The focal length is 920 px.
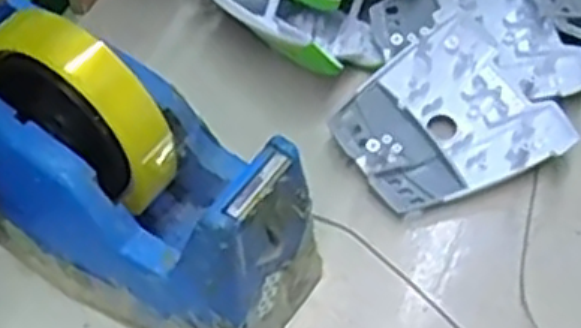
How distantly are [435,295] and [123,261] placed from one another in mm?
145

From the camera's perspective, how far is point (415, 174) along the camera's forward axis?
0.471 metres

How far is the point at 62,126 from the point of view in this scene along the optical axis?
0.390 meters

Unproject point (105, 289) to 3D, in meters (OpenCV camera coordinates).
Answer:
(-0.082, 0.056, 0.411)

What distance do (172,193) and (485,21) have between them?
0.212 meters

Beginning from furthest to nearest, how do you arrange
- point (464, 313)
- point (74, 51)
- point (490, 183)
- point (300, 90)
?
point (300, 90)
point (490, 183)
point (464, 313)
point (74, 51)

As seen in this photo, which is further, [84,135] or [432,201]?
[432,201]

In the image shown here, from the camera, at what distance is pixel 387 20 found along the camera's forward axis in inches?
20.81

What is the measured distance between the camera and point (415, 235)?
1.476 feet

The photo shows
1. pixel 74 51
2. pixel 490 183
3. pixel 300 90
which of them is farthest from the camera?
pixel 300 90

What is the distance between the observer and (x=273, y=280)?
39.6 centimetres

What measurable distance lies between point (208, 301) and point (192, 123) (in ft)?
0.279

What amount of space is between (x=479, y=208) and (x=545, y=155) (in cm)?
4.2

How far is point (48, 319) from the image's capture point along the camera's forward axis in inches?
16.61

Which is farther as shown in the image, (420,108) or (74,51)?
(420,108)

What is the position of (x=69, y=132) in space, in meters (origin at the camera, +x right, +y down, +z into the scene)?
(-0.094, -0.013, 0.391)

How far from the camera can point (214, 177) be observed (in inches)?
16.27

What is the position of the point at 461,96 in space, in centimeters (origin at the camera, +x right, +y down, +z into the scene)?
(9.3, -3.7, 49.9)

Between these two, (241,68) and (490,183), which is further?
(241,68)

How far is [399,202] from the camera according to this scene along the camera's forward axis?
461mm

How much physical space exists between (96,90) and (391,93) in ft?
0.597

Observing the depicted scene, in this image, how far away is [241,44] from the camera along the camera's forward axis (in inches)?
21.01
